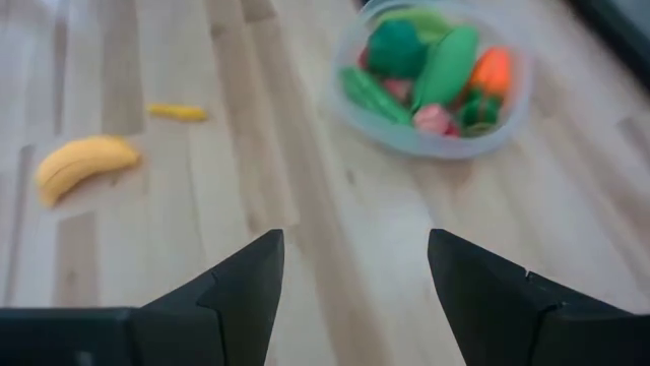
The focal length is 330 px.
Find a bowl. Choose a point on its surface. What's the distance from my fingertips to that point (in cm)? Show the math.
Where the fingertips would meet: at (358, 241), depth: about 10.9 cm
Bowl: at (416, 142), depth: about 27.7 cm
Forward = object depth - fingertip depth = 27.7 - 10.9 = 16.8 cm
Right of the fingertips: about 6.5 cm
Down from the fingertips: about -5.4 cm
Total distance = sqrt(forward^2 + right^2 + down^2) = sqrt(16.8^2 + 6.5^2 + (-5.4)^2) = 18.8 cm
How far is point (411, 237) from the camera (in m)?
0.281
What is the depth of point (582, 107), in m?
0.319
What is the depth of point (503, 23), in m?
0.369
